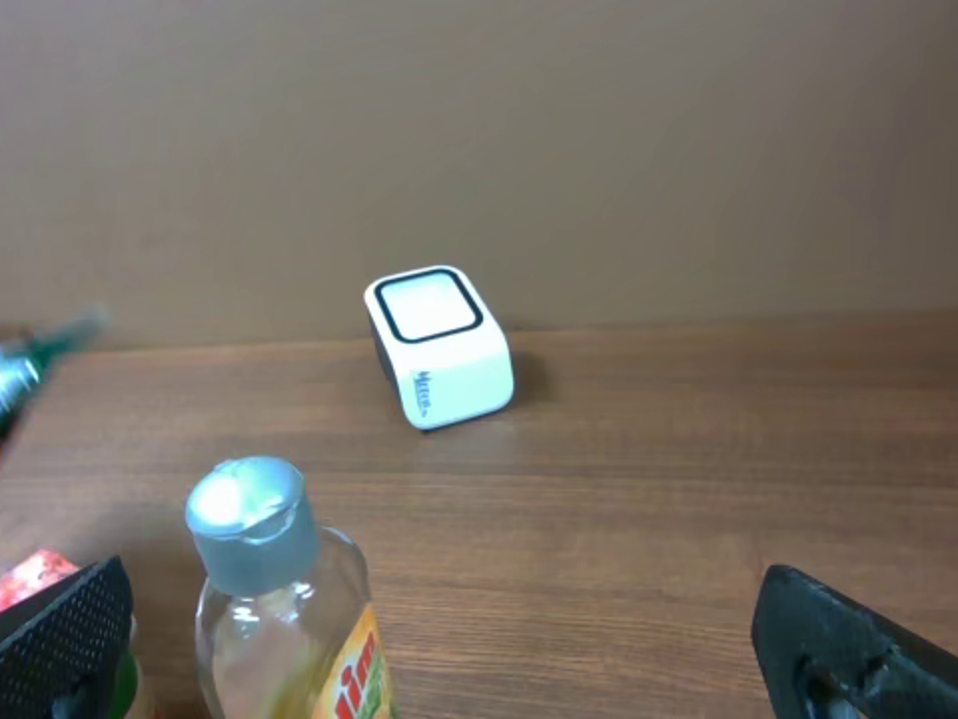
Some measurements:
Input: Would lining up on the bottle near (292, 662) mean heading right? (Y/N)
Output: N.
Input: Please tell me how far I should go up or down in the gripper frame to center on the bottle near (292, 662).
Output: 77 millimeters down.
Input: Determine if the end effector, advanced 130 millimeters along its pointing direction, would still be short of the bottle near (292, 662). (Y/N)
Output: N.
